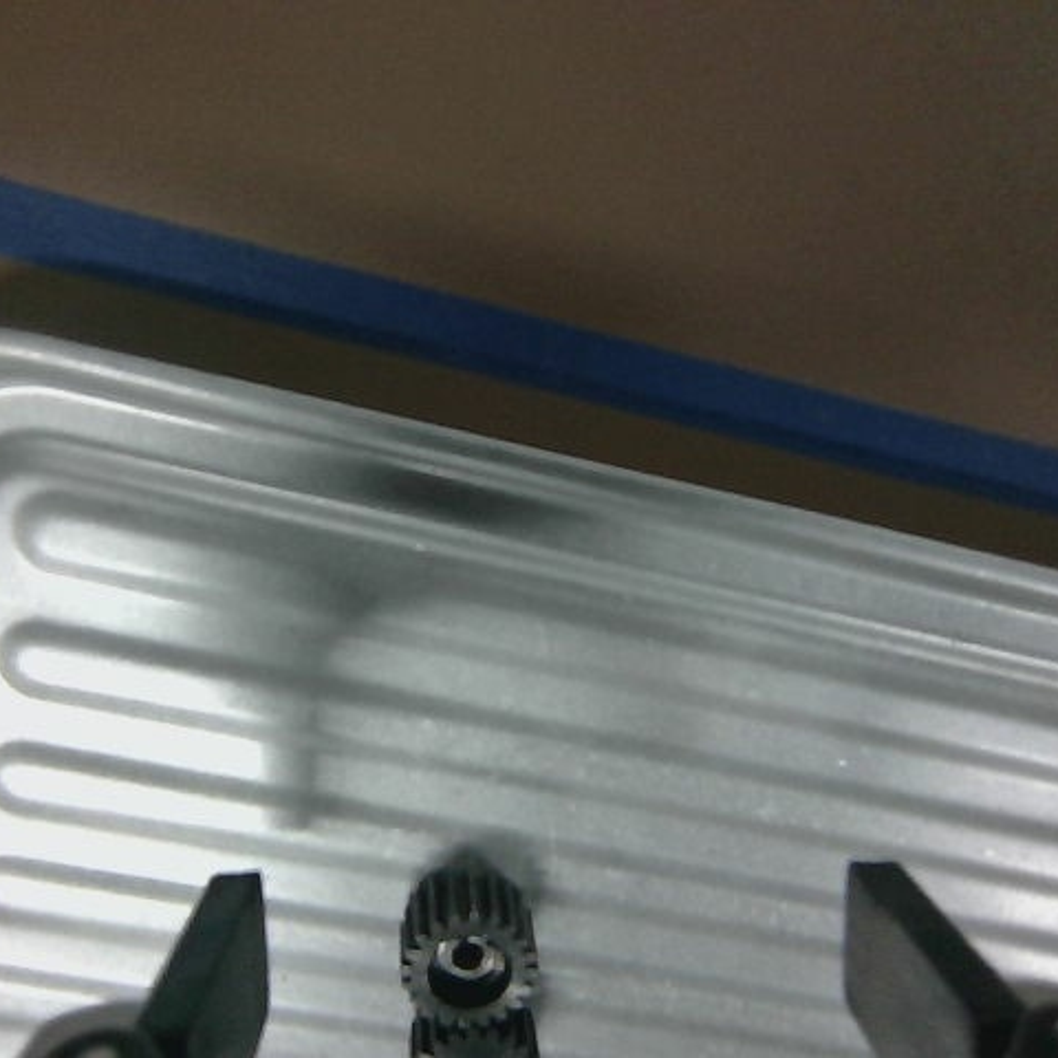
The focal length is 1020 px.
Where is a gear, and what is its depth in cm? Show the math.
Pixel: (466, 931)
Opposite edges: (402, 947), (534, 947)
Span in the image = 534 - 402 = 132 px
True span ≈ 2.1 cm
Distance = focal length * true span / span in the image = 1020 * 2.1 / 132 = 16.2 cm
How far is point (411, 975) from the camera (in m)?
0.158
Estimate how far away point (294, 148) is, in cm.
14.2
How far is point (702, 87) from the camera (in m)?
0.141
